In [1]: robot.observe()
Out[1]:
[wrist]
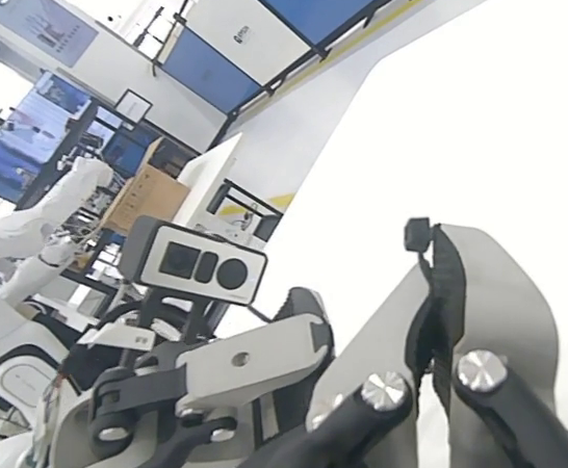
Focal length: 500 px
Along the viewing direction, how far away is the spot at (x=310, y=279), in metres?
0.521 m.
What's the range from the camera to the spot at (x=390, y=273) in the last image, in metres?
0.387 m.
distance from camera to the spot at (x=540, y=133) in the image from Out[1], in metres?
0.307 m.
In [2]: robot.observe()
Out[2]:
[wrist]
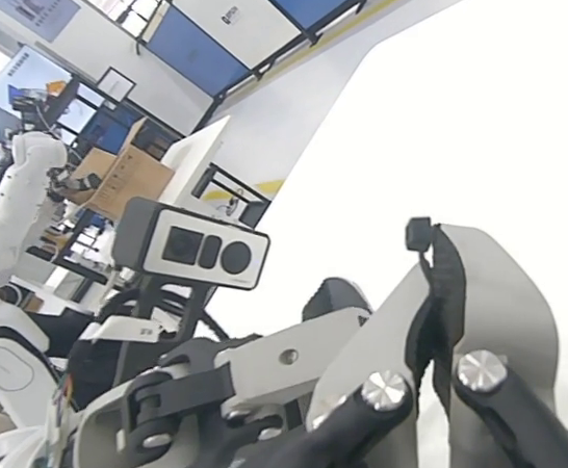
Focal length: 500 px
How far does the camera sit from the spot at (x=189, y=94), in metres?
5.227 m.
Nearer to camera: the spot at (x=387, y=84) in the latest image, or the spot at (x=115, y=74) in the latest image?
The spot at (x=387, y=84) in the latest image.
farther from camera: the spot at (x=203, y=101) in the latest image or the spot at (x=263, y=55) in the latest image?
The spot at (x=203, y=101) in the latest image.
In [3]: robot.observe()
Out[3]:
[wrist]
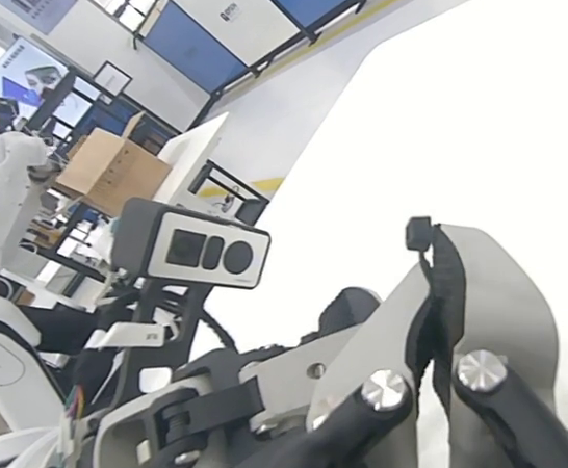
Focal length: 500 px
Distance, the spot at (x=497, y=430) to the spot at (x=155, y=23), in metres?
5.359 m.
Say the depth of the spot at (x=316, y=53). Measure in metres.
3.667 m.
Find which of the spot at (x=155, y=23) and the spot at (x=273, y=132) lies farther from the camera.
The spot at (x=155, y=23).
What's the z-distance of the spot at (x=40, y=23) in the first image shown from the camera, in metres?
4.954 m.
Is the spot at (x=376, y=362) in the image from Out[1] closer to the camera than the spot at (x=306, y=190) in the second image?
Yes.
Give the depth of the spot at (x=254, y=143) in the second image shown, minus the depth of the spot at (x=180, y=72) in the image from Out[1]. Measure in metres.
-1.443 m.
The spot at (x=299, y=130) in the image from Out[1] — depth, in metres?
3.508 m.
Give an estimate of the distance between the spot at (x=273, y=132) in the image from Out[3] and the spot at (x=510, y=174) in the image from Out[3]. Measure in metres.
3.263 m.
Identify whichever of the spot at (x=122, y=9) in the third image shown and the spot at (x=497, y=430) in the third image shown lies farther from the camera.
The spot at (x=122, y=9) in the third image shown.
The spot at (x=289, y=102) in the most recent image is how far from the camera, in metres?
3.561 m.
